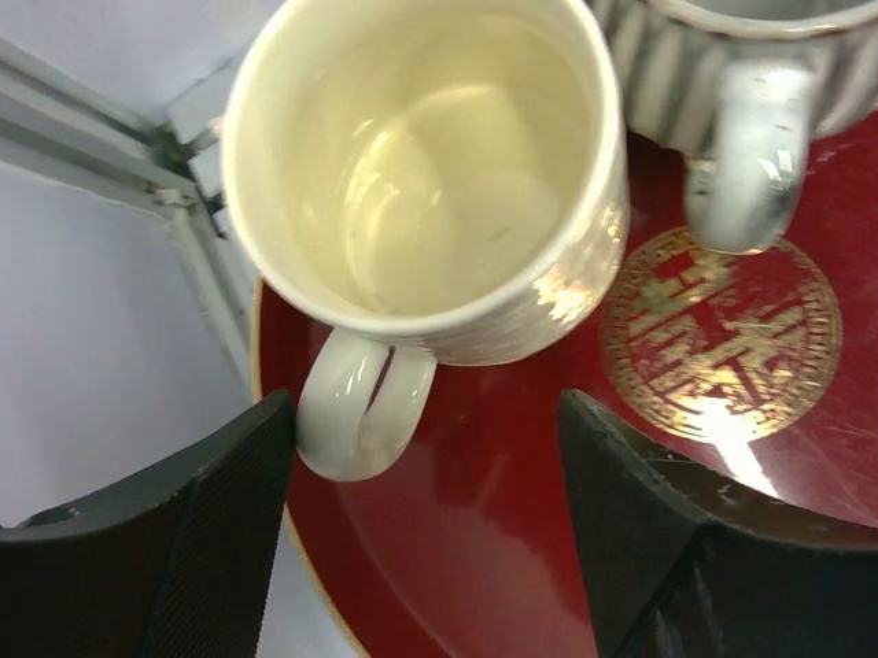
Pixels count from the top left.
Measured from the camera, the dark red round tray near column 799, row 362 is 18.1 centimeters away.
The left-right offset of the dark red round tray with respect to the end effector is 11.4 centimeters to the right.
